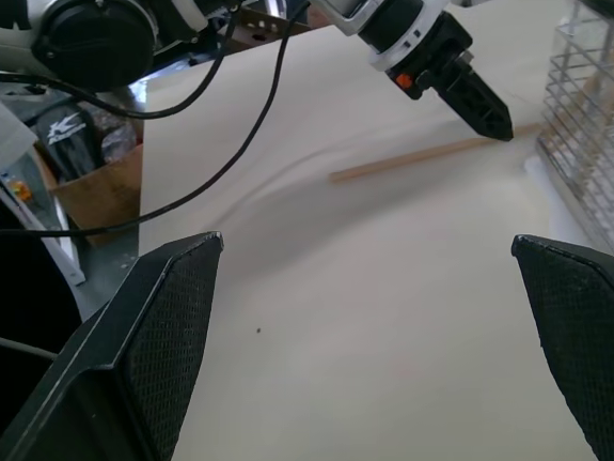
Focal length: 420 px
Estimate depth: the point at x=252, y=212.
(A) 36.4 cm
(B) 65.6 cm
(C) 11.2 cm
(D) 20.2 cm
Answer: A
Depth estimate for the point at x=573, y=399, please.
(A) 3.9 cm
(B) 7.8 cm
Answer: B
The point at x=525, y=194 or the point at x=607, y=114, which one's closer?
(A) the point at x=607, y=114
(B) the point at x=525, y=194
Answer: A
